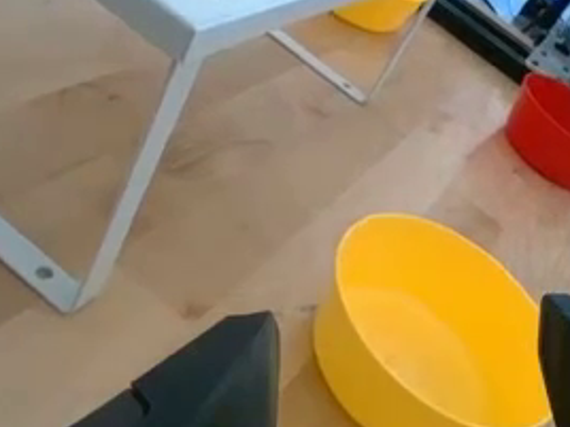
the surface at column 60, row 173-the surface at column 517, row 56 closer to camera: The surface at column 60, row 173
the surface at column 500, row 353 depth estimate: 340 millimetres
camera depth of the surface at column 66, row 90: 375 millimetres
